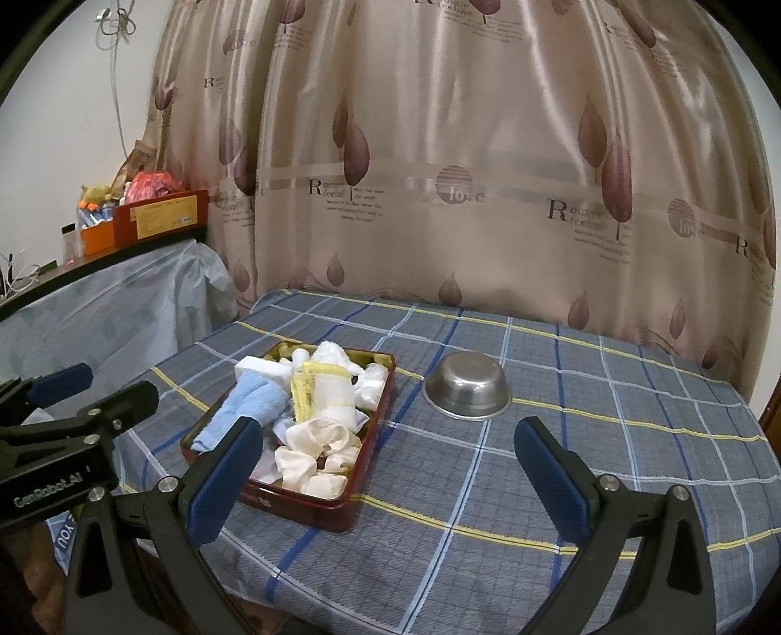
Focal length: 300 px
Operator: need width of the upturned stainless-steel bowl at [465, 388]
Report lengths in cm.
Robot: 11.7cm.
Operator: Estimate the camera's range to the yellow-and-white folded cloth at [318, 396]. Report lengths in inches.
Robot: 11.1in.
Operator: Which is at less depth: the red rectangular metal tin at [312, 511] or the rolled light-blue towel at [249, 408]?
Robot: The red rectangular metal tin.
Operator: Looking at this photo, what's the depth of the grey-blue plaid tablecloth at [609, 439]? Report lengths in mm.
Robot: 292mm.
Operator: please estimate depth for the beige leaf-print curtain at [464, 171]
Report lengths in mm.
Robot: 502mm.
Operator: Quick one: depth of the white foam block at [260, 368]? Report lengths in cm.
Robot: 31.5cm.
